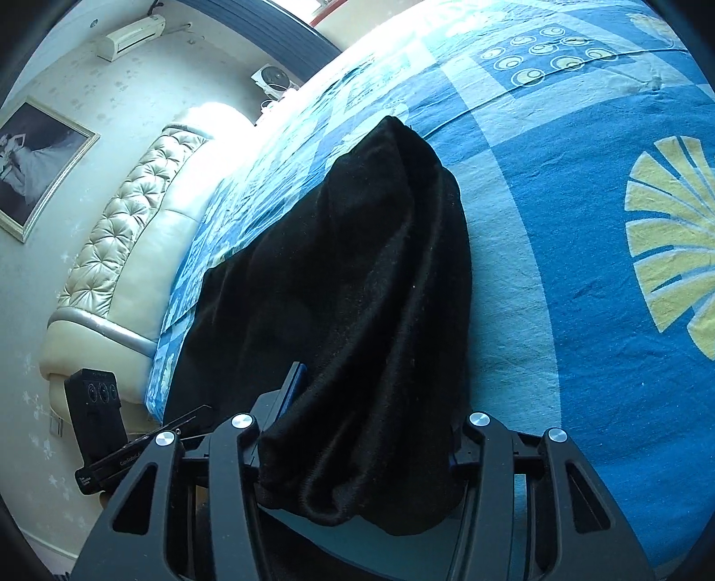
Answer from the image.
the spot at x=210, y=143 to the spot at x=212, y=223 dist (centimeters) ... 79.8
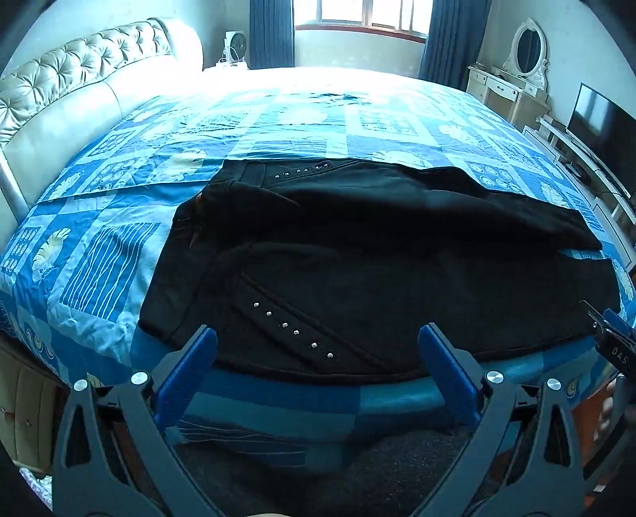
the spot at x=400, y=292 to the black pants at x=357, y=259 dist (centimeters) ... 5.5
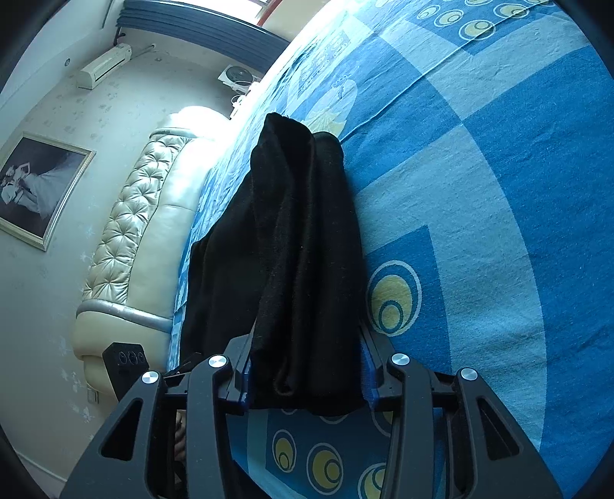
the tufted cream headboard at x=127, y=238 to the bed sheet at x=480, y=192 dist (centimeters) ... 136.9
